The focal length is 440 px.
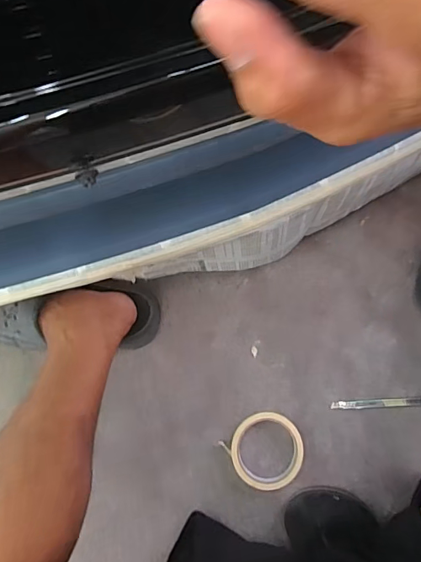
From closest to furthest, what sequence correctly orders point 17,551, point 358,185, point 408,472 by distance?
point 17,551, point 358,185, point 408,472

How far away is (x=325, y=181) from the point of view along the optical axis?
1.601 feet

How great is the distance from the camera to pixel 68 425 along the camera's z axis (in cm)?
50.3

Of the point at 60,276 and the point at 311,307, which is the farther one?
the point at 311,307

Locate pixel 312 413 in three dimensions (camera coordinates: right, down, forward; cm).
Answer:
(14.8, 19.0, 64.3)

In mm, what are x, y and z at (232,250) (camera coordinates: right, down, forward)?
(29, -40, 572)

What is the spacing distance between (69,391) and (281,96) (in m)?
0.483

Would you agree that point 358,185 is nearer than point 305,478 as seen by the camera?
Yes

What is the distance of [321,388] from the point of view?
0.647m

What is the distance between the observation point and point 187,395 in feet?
2.156

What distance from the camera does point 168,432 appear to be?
2.112 ft

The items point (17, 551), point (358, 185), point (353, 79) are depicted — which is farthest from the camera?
point (358, 185)

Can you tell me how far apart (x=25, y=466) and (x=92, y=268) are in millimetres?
209

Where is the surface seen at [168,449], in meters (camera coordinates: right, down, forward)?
(-0.058, 0.235, 0.638)

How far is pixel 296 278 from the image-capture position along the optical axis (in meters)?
0.667

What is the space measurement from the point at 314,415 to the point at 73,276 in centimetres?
39.1

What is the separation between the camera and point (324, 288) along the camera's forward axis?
663 millimetres

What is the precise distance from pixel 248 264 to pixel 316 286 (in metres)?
0.119

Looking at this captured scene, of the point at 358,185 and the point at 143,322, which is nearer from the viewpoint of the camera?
the point at 358,185

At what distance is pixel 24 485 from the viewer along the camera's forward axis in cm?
45.4

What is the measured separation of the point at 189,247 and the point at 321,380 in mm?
304

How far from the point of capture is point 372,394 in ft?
2.098

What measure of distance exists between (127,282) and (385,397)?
0.405m
